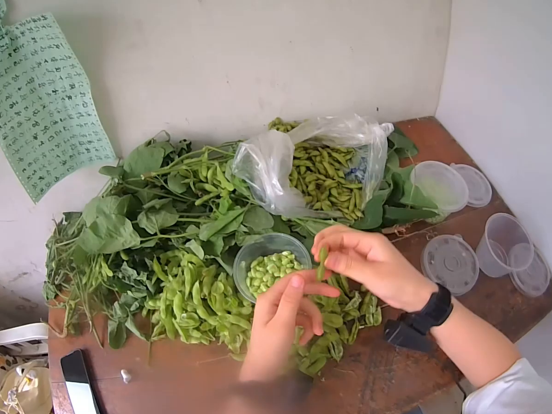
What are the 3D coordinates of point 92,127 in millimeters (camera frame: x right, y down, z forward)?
(-366, -164, 463)

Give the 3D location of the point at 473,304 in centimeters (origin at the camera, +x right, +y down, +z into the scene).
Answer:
(33.8, 16.4, 38.1)

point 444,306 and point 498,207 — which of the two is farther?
point 498,207

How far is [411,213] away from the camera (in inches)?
17.10

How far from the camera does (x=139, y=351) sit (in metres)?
0.415

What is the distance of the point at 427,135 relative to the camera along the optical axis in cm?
62.2

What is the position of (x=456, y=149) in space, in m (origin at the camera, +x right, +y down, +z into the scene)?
(0.441, -0.152, 0.590)

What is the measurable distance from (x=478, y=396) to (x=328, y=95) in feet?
2.024

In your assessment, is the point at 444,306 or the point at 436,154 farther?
the point at 436,154

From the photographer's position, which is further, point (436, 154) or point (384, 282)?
point (436, 154)

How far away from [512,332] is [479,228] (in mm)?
225

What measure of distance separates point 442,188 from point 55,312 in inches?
33.80

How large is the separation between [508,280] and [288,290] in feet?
1.454

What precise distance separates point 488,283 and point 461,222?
137 millimetres

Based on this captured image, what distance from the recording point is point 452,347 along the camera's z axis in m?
0.274

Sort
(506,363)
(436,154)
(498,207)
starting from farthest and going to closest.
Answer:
(436,154) → (498,207) → (506,363)

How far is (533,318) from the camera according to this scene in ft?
1.082

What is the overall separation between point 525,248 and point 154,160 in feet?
2.461

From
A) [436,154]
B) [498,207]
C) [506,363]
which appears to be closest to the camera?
[506,363]

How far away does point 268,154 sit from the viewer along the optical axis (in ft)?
1.419

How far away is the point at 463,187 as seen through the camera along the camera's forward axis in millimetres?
447

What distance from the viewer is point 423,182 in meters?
0.468

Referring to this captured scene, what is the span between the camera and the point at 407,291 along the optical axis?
0.930 ft
